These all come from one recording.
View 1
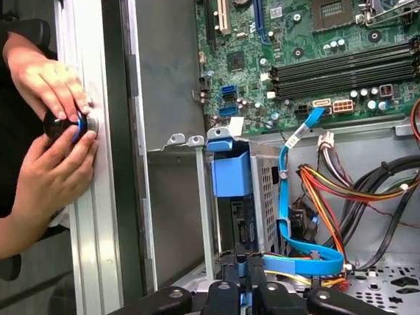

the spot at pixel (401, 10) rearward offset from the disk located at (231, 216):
6.6 cm
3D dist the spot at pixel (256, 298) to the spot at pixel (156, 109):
20.7 cm
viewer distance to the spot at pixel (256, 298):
11.5 cm
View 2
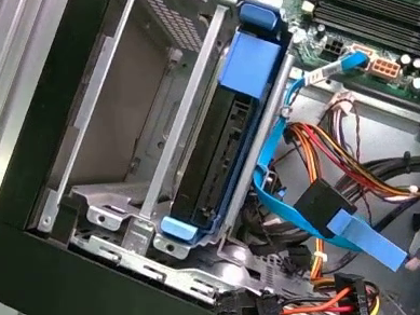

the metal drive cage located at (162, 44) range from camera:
32.7 cm
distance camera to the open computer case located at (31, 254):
19.3 cm
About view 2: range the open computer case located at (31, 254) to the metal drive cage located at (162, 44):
19.2 cm
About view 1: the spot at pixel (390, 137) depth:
28.7 cm
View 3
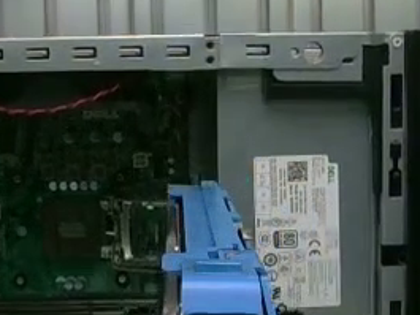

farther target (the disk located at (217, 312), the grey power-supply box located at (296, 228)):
the grey power-supply box
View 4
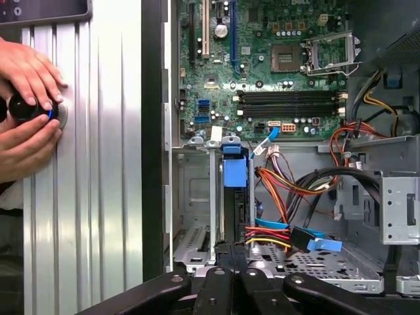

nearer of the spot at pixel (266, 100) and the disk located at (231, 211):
the disk located at (231, 211)
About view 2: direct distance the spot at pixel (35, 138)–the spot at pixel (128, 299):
8.3 cm
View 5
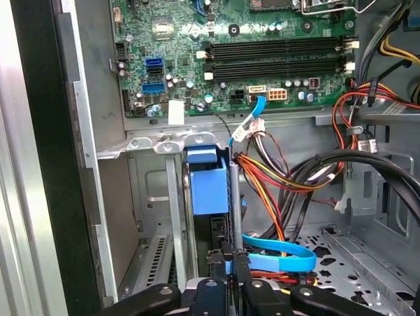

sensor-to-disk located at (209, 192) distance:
16.1 cm
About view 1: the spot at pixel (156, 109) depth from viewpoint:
28.1 cm
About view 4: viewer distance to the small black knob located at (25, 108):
38.1 cm
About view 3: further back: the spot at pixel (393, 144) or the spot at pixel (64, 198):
the spot at pixel (64, 198)
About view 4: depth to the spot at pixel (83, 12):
41.1 cm
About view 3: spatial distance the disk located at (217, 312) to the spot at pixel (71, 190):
33.5 cm
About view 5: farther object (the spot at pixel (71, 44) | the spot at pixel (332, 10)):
the spot at pixel (332, 10)
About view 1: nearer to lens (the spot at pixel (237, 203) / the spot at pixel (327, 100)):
the spot at pixel (237, 203)
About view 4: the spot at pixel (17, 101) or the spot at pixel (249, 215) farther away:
the spot at pixel (17, 101)
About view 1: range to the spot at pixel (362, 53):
28.3 cm
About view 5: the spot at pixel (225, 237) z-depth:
17.2 cm
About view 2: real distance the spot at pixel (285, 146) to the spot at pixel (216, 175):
15.3 cm
